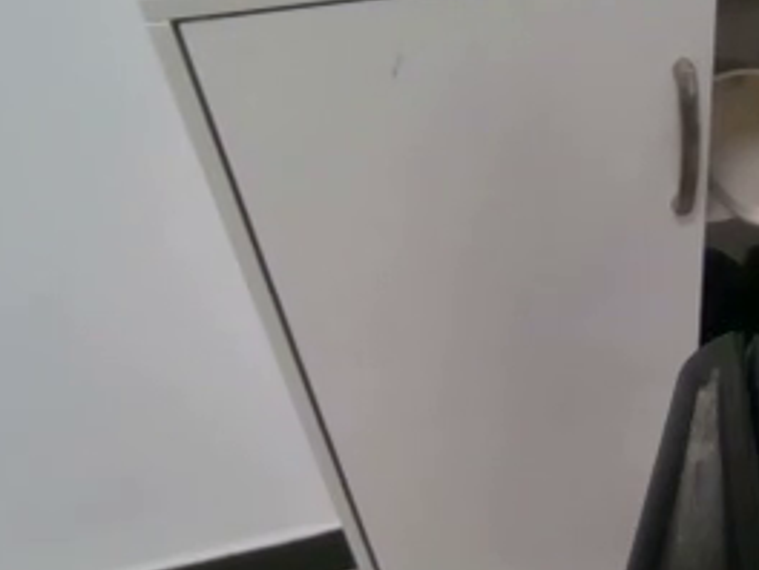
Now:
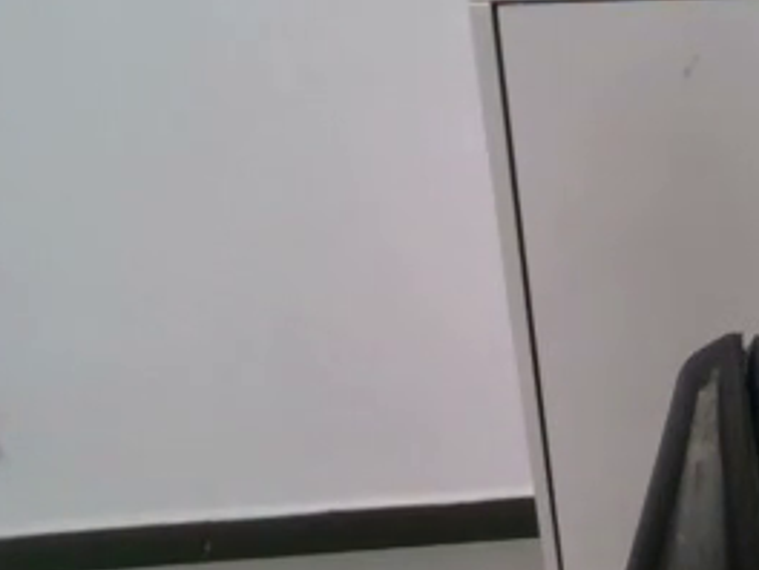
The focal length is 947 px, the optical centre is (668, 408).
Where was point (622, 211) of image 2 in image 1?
[358, 218]
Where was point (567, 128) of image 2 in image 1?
[280, 140]
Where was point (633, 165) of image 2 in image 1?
[359, 170]
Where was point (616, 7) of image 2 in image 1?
[303, 13]
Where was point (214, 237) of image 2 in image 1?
out of view
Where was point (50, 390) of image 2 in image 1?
out of view
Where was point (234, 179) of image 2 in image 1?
out of view
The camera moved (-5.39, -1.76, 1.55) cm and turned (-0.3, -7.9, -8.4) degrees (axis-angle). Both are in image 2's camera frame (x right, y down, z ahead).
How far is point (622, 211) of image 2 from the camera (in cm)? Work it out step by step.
Same point in image 1: (358, 218)
Lens distortion: small
Without the rotation = (358, 218) rotated by (0.3, 7.9, 8.4) degrees = (526, 187)
Disparity in x = 526 - 622 = -96 px
Pixels from centre = 526 - 668 = -142 px
Depth = (focal length * move right - pixels from centre * move ahead) / disparity = (947 * (-5.39) - (-142) * 1.55) / (-96) = (-5104.33 - (-220.1)) / (-96) = -4884.23 / (-96) = 50.9 cm
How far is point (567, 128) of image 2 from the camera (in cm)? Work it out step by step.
Same point in image 1: (280, 140)
Lens distortion: small
Without the rotation = (280, 140) rotated by (0.3, 7.9, 8.4) degrees = (465, 104)
Disparity in x = 465 - 567 = -102 px
Pixels from centre = 465 - 668 = -203 px
Depth = (focal length * move right - pixels from centre * move ahead) / disparity = (947 * (-5.39) - (-203) * 1.55) / (-102) = (-5104.33 - (-314.65)) / (-102) = -4789.68 / (-102) = 47.0 cm
